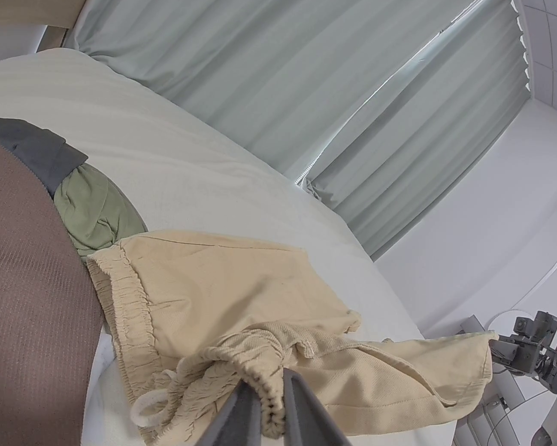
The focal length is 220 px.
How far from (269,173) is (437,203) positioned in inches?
72.65

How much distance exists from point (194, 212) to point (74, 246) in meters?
0.214

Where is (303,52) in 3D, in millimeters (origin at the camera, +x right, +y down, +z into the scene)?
(126, -837, 962)

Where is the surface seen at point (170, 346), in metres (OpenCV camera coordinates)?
(-0.085, 0.094, 0.145)

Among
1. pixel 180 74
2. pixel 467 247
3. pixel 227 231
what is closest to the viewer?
pixel 227 231

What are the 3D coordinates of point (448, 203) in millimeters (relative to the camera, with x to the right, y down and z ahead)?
(1669, -237, 1907)

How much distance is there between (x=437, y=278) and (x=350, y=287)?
6.026 feet

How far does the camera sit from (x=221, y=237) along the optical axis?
33.3 centimetres

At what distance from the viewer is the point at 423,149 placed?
1.527m

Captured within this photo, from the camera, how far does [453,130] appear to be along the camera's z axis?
4.827 feet

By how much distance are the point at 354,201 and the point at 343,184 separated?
9.09 inches

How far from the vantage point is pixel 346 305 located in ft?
1.706

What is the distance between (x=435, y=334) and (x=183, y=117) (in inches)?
106.97

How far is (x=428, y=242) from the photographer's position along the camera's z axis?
6.438ft

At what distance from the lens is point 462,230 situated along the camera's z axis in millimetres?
1807

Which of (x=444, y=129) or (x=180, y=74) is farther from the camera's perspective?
(x=444, y=129)

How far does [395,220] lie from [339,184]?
80.5 cm

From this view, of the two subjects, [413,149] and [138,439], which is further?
[413,149]

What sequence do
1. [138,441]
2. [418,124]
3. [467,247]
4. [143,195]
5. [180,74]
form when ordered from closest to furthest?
[138,441] < [143,195] < [180,74] < [418,124] < [467,247]

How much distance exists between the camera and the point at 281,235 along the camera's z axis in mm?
559

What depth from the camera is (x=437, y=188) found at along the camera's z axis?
182.9 centimetres

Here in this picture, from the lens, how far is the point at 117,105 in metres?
0.470

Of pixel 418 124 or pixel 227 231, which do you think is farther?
pixel 418 124
